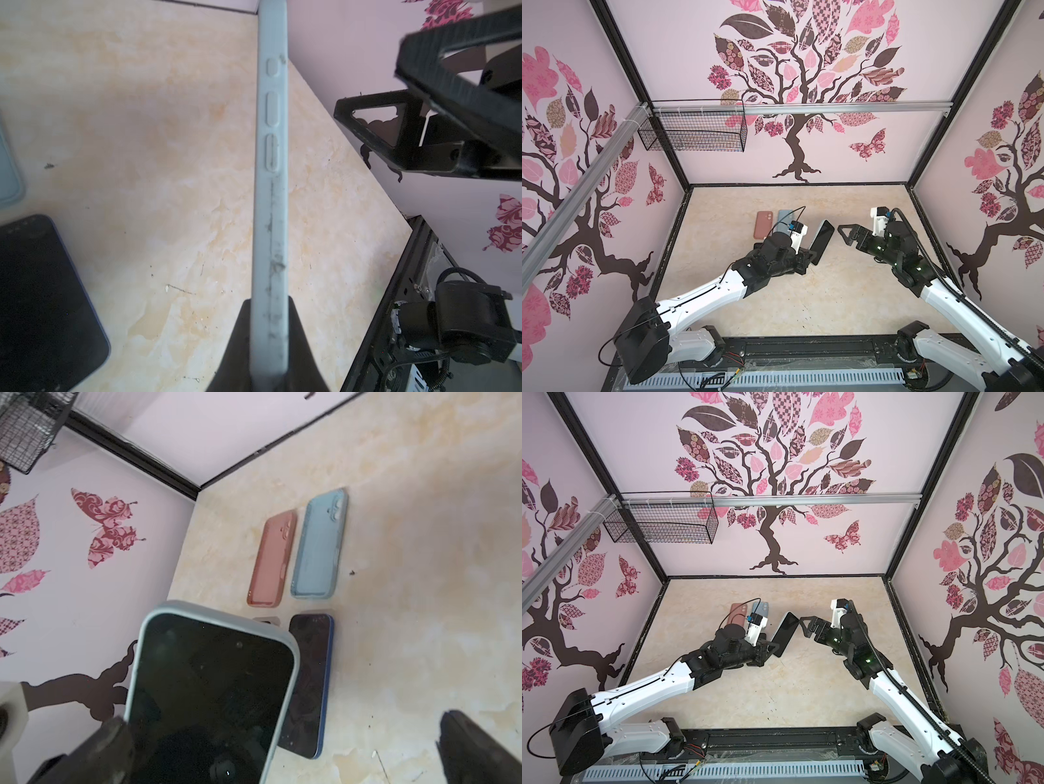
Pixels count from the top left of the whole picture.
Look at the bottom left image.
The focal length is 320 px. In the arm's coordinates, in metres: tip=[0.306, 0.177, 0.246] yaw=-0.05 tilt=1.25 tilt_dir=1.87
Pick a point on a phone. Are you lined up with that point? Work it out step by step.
Phone: pixel (206, 697)
Where the gripper would land if lowered straight down: (514, 767)
Error right in the image ≈ -0.060 m
Error up in the image ≈ 0.020 m
Image right, in the arm's axes = (cos(yaw), sin(yaw)) = (cos(-0.05), sin(-0.05)) = (0.999, -0.050)
Image up, in the arm's axes = (-sin(yaw), cos(yaw)) = (0.050, 0.999)
Move = error right × image right + error up × image up = -0.060 × (0.999, -0.050) + 0.020 × (0.050, 0.999) = (-0.059, 0.023) m
New position = tip + move = (0.306, 0.177) + (-0.059, 0.023) = (0.247, 0.200) m
Length of the move = √((-0.059)² + 0.023²) = 0.063 m
Lined up (within 0.02 m)? 0.063 ≥ 0.02, so no
